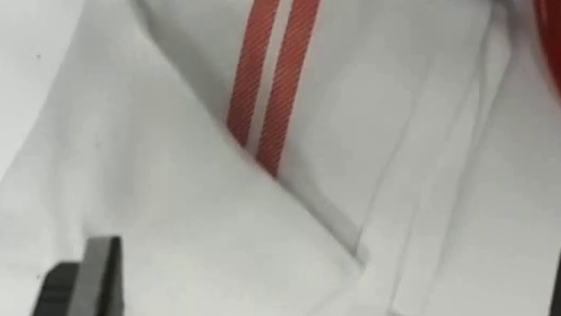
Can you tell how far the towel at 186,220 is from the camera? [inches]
12.9
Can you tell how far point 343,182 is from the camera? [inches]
12.7
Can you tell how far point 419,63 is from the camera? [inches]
12.1
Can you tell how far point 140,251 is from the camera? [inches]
13.2
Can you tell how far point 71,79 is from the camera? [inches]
11.9
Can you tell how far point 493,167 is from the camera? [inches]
13.0
